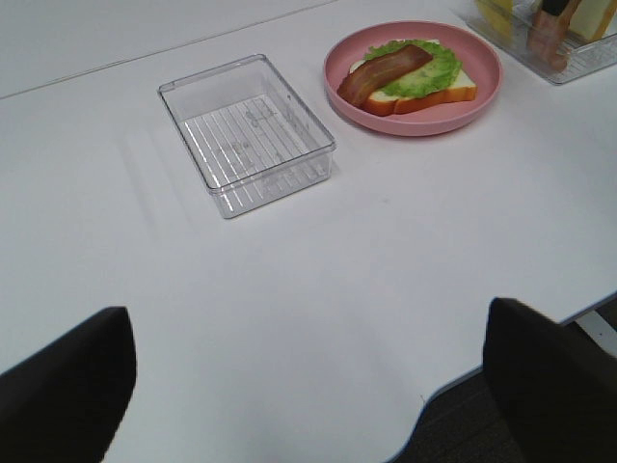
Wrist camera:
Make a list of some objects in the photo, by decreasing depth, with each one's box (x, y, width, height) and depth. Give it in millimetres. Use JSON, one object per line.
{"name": "clear plastic basket", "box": [449, 0, 168, 84], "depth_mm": 616}
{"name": "pink plate", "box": [324, 21, 178, 115], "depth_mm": 585}
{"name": "green lettuce leaf", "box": [364, 40, 98, 58], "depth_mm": 561}
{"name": "bacon strip", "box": [337, 44, 96, 63], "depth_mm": 554}
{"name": "bacon strip", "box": [527, 0, 54, 71], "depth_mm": 545}
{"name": "bread slice", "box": [362, 69, 115, 47], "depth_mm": 545}
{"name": "clear plastic basket", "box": [159, 55, 176, 163], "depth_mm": 544}

